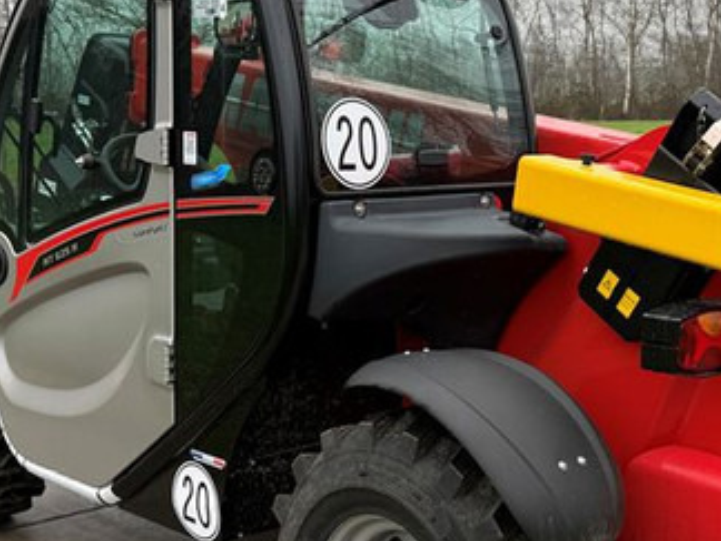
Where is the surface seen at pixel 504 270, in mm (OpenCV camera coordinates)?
(355, 0, 3050)

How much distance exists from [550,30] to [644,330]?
43900mm

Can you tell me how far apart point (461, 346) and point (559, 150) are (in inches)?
30.9

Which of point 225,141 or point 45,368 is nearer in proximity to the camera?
point 225,141

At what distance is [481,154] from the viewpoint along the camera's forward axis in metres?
3.53

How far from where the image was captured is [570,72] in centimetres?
4463

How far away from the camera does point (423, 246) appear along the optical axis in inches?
117

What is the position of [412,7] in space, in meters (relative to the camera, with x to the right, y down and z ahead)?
(0.15, -0.74, 3.49)

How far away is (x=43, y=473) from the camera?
13.7 feet

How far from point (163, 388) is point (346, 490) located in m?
0.84

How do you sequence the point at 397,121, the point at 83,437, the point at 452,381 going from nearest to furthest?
the point at 452,381
the point at 397,121
the point at 83,437

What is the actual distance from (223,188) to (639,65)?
43.3m

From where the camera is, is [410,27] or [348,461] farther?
[410,27]

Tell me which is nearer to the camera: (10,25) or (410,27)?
(410,27)

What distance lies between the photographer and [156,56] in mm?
3396

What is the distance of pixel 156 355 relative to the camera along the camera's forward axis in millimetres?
3548

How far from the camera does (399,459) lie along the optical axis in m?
2.81

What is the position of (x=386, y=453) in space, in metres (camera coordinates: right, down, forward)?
(0.06, 0.42, 2.84)

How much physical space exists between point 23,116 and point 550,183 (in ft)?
6.45

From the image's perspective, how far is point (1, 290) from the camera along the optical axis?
4275 millimetres

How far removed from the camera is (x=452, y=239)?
9.64 ft

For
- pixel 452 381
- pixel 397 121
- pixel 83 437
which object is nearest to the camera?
pixel 452 381

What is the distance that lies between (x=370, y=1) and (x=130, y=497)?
5.40ft
